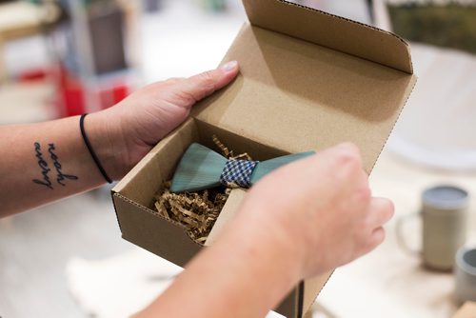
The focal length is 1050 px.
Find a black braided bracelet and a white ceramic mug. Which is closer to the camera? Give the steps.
Black braided bracelet: pixel (90, 149), depth ≈ 94.4 cm
White ceramic mug: pixel (440, 226), depth ≈ 108.1 cm
Comparison: 94.4 < 108.1
Closer: black braided bracelet
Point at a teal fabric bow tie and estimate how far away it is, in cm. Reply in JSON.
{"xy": [222, 169], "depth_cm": 83.1}
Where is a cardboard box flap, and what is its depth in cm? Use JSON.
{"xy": [307, 96], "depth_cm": 83.3}
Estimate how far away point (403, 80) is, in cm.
81.1
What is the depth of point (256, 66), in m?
0.866
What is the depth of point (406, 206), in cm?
122.7
